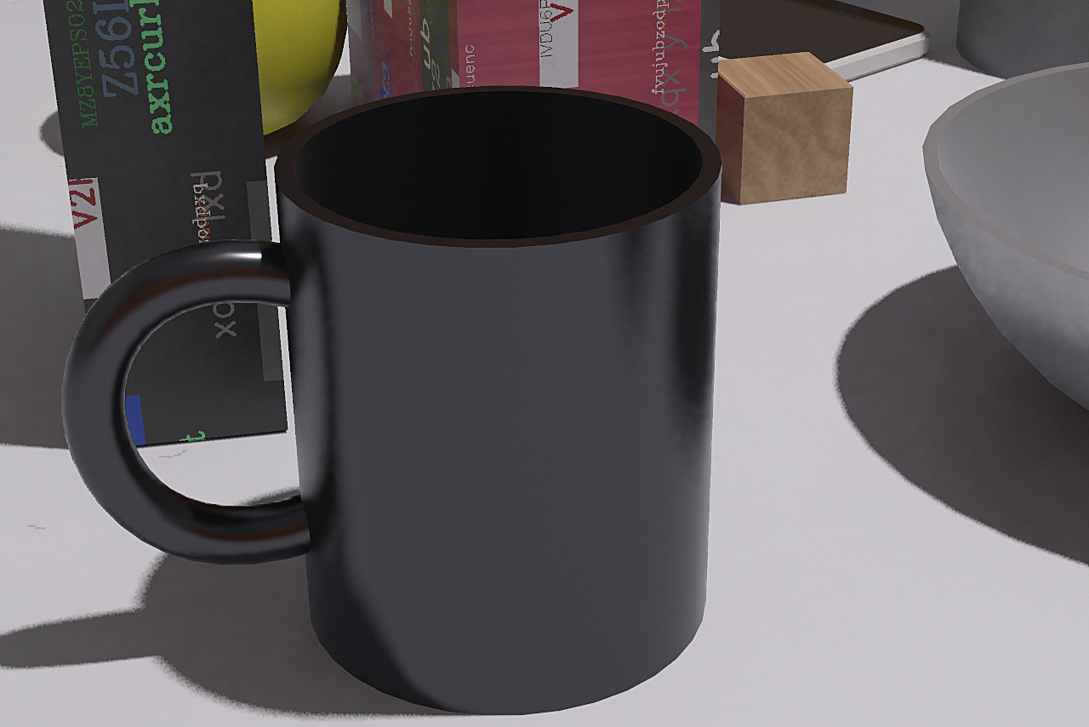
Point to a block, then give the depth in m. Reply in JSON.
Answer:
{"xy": [782, 128], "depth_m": 0.486}

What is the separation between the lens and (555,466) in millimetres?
282

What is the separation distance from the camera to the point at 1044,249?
42.0 centimetres

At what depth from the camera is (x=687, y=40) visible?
1.485ft

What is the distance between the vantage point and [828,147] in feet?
1.614

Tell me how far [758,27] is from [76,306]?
26.1 cm

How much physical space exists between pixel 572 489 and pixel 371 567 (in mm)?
37

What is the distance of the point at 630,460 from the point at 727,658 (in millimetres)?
48

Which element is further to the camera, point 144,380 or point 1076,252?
point 1076,252

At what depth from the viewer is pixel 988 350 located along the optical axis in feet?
1.368

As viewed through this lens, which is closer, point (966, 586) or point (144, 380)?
point (966, 586)

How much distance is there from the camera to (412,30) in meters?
0.479

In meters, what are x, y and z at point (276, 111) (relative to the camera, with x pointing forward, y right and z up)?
(0.517, -0.074, 0.070)

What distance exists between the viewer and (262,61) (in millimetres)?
503

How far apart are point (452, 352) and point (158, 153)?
4.23 inches

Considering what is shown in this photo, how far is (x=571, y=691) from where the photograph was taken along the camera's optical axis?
0.993 feet

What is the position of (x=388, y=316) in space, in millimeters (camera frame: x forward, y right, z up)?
(274, -23, 7)

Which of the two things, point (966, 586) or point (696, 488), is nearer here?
point (696, 488)
